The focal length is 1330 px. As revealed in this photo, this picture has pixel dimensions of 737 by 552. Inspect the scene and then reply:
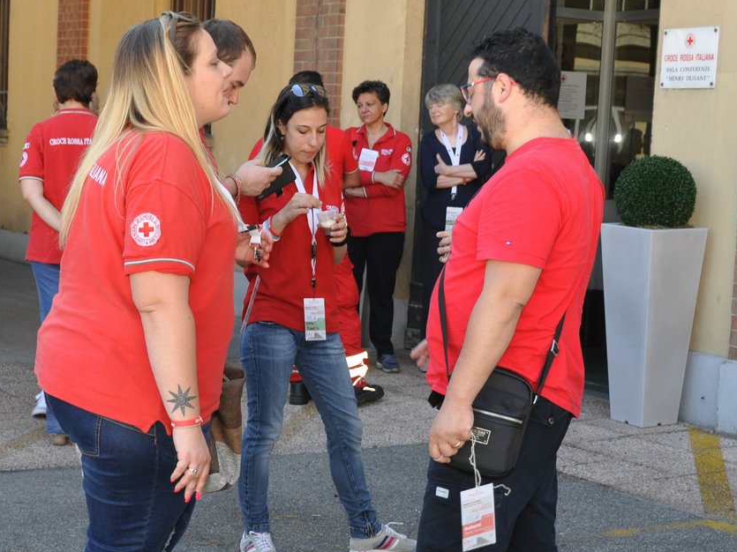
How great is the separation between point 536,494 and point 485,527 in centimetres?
28

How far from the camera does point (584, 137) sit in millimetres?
13582

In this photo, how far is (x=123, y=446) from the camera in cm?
326

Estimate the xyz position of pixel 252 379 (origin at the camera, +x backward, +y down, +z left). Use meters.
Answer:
(-5.14, 0.40, 0.45)

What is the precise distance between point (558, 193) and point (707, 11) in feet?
16.8

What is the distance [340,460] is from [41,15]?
11.5 m

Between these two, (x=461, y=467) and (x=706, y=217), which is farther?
(x=706, y=217)

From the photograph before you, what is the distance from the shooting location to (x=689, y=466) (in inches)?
281

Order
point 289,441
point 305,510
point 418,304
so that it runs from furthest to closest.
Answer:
point 418,304 → point 289,441 → point 305,510

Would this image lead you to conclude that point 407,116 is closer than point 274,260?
No

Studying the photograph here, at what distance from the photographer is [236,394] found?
14.2 ft

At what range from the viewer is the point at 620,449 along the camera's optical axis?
24.5 ft

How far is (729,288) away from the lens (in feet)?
26.0

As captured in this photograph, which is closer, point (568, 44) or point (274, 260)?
point (274, 260)

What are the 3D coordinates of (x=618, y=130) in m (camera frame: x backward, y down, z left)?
(-13.59, -1.46, -2.50)

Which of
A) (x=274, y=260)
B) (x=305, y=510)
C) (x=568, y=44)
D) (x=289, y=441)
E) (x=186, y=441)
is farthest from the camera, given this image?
(x=568, y=44)

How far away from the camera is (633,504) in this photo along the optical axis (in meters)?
6.38

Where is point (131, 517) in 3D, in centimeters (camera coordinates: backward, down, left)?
(-332, 61, 60)

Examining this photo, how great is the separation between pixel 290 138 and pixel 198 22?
60.1 inches

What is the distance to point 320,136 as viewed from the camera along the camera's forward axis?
16.6 ft

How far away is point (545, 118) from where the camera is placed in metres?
3.63

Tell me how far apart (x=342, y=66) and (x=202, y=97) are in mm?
7389

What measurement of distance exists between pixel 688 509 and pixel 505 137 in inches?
128
